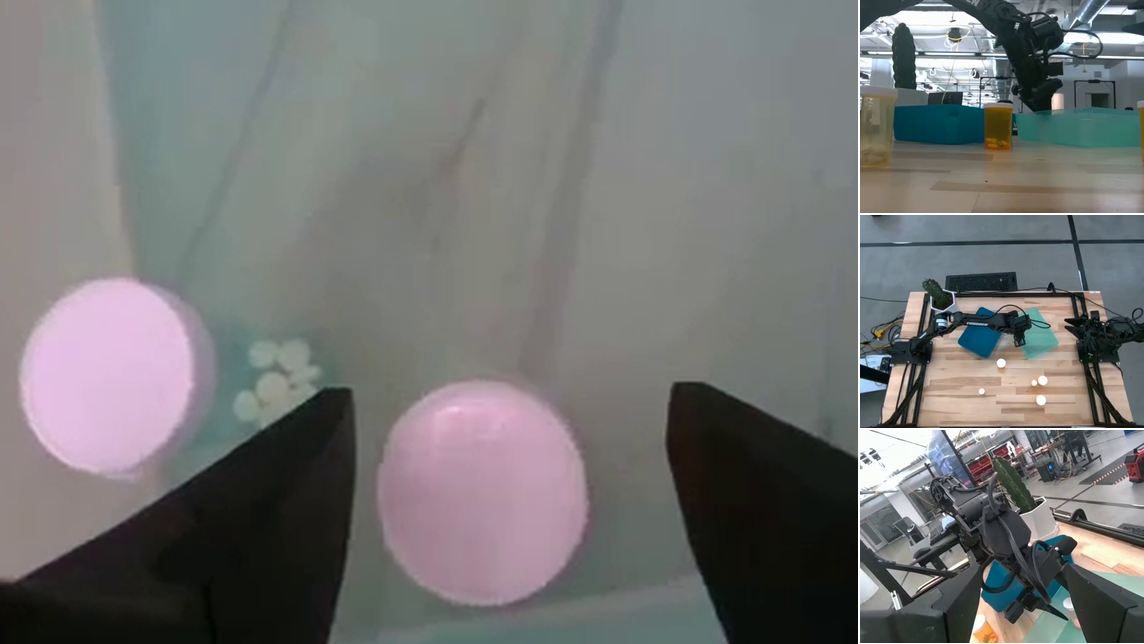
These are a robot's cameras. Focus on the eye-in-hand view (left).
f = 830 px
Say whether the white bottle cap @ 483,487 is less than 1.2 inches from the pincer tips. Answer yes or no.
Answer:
Yes
